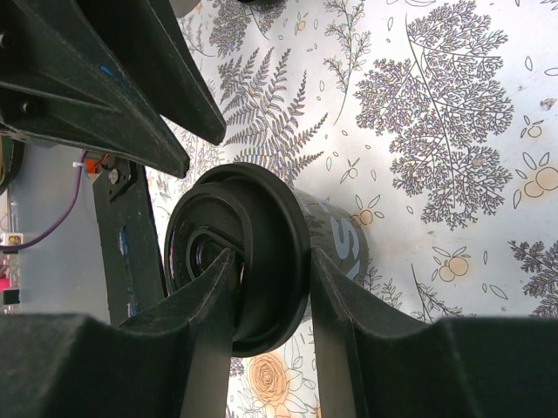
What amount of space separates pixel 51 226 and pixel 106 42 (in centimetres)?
44.3

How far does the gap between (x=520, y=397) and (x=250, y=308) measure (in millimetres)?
108

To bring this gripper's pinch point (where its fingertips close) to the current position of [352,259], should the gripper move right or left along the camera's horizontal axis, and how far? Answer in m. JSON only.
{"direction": "right", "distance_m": 0.043}

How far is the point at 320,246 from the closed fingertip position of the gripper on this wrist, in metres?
0.024

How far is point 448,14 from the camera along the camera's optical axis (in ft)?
0.655

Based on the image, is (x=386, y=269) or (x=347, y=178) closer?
(x=386, y=269)

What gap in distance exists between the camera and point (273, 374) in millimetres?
261

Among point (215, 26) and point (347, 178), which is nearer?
point (347, 178)

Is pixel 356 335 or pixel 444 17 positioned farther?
pixel 444 17

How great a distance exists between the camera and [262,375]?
267mm

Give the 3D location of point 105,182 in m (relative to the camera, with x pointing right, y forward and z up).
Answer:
(-0.238, 0.466, 0.042)

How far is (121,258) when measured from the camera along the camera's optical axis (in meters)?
0.426

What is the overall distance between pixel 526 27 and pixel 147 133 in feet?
0.641

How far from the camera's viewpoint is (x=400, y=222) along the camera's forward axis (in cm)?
20.8

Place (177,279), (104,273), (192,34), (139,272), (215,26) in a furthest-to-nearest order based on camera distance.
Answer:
(104,273) → (139,272) → (192,34) → (215,26) → (177,279)

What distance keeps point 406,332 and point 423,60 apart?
19.2 centimetres

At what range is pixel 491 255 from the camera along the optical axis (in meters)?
0.177

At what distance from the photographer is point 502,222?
0.175 metres

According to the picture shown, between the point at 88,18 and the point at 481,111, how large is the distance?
20.3 cm

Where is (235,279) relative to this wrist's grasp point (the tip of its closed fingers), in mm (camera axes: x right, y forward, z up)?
(-15, -22, -6)

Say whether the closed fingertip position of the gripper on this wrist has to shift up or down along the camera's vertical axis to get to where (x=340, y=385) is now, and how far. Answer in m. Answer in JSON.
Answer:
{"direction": "down", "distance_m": 0.022}

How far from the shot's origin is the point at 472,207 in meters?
0.184

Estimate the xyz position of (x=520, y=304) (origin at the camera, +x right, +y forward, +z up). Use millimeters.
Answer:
(119, 167, -45)

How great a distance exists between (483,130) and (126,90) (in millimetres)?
177

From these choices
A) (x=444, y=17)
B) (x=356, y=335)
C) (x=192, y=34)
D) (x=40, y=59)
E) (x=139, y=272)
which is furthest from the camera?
(x=139, y=272)

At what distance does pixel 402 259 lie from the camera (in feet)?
0.675

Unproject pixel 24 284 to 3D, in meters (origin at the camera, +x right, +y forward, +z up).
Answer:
(-0.505, 0.672, -0.142)
